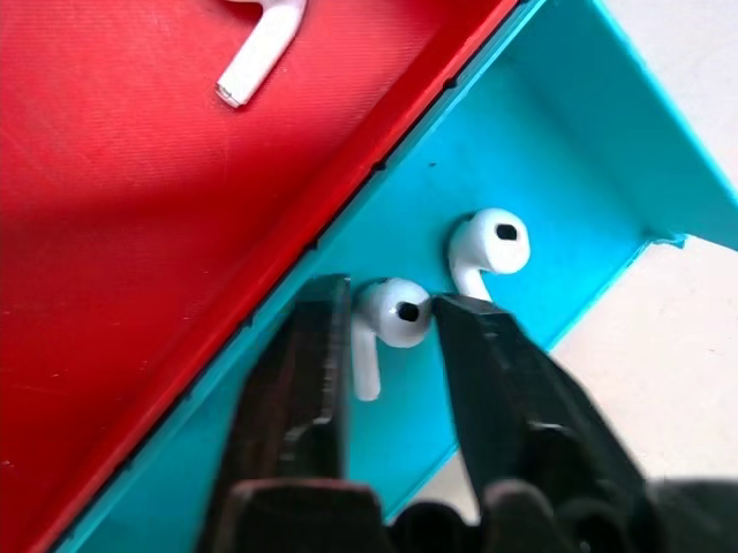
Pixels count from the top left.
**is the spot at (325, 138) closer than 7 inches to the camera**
yes

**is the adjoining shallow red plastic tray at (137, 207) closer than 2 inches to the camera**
no

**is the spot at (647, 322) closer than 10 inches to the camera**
yes

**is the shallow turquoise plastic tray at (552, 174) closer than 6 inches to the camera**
yes

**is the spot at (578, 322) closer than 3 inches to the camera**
no

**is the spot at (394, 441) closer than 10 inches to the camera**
yes

